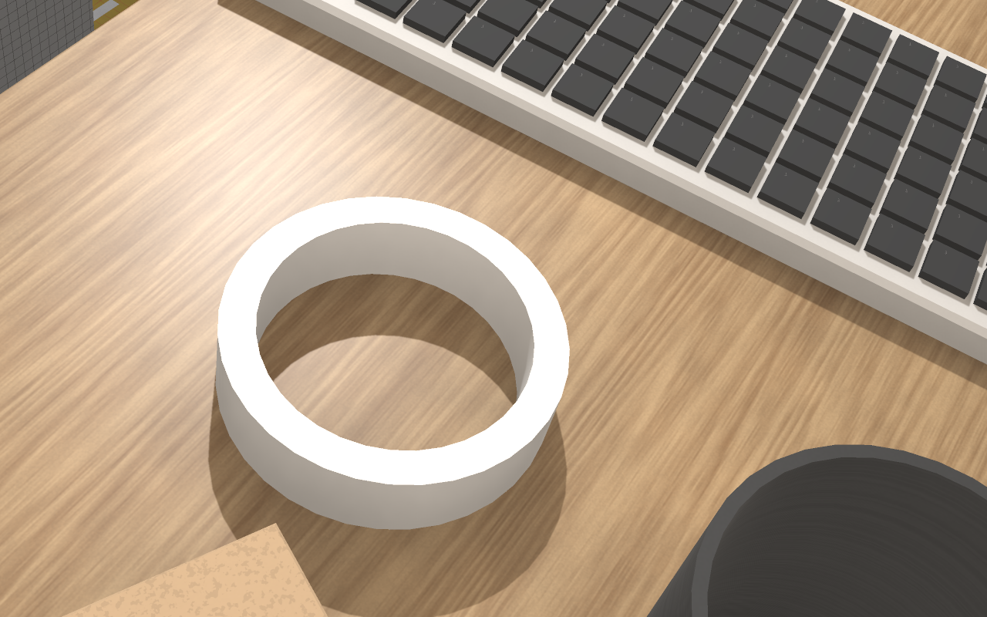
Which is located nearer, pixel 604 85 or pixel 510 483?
pixel 510 483

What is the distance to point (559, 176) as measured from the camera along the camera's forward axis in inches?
17.18

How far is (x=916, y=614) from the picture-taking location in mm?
296

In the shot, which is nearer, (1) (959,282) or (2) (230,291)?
(2) (230,291)

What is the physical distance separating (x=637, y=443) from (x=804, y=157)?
0.125m

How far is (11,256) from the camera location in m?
0.376

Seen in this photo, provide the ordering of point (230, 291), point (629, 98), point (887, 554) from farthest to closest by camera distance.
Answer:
point (629, 98) > point (230, 291) > point (887, 554)

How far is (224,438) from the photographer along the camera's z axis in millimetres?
354

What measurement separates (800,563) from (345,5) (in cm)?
24.9

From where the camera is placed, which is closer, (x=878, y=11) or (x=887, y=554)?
(x=887, y=554)

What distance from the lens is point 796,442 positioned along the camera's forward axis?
389 mm

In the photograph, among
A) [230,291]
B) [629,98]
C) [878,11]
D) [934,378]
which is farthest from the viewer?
[878,11]

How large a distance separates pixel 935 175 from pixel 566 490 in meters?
0.182

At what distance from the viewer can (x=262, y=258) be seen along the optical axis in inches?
14.26

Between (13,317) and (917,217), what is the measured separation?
0.283 metres

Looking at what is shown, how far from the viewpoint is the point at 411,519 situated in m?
0.343

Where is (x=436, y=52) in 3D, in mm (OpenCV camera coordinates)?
(-19, -86, 441)

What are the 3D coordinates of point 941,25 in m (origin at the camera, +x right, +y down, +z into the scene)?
(0.180, -0.114, 0.528)

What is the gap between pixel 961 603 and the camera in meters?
0.283

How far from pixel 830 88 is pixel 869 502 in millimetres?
225

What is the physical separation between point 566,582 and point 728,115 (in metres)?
0.183

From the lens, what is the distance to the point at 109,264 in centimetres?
38.1

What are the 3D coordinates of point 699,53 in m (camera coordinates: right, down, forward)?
(0.073, -0.090, 0.464)
